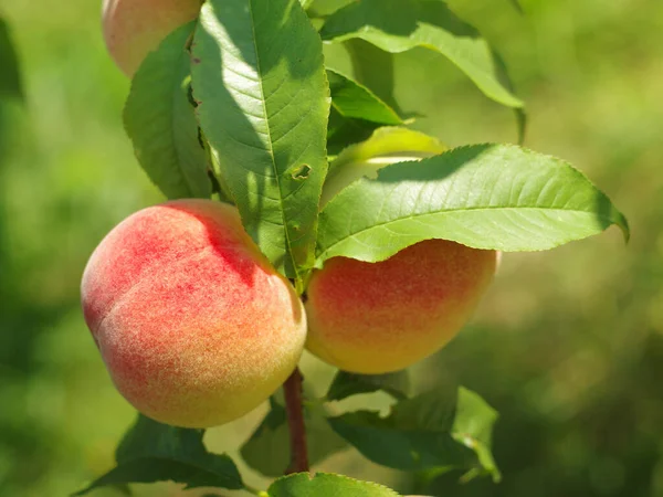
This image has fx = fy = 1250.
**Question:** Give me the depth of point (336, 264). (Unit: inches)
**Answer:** About 14.7in.

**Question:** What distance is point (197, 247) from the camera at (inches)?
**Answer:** Its depth is about 14.1in.

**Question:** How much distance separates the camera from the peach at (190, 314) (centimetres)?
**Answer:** 35.0cm or so.

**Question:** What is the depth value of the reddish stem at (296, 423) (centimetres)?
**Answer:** Close to 39.5cm.

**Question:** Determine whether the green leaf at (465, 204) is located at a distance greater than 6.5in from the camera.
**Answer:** yes

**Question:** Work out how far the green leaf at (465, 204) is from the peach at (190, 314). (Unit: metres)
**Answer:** The distance is about 0.084m.

